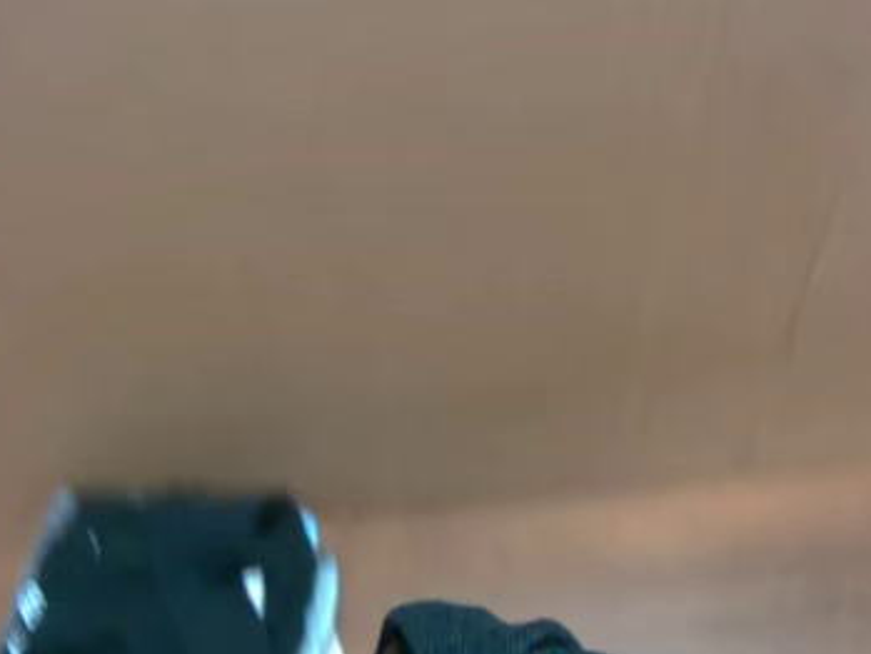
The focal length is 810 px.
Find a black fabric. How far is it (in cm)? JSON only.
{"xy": [150, 620], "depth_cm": 59.6}
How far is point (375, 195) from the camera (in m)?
0.561
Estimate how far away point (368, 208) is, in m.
0.567
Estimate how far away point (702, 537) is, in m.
0.799
